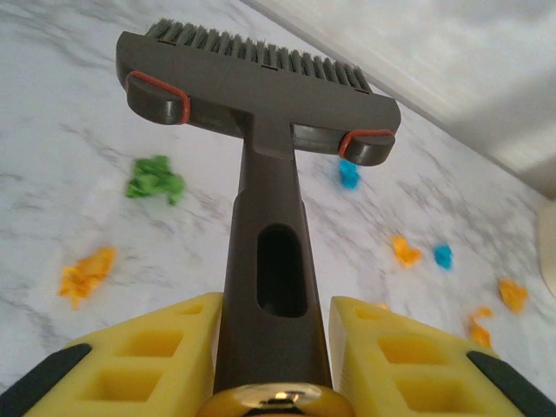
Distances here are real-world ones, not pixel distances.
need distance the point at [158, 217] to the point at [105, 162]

7.8 cm

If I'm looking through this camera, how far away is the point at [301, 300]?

8.0 cm

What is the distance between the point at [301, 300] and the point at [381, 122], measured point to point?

11.4 cm

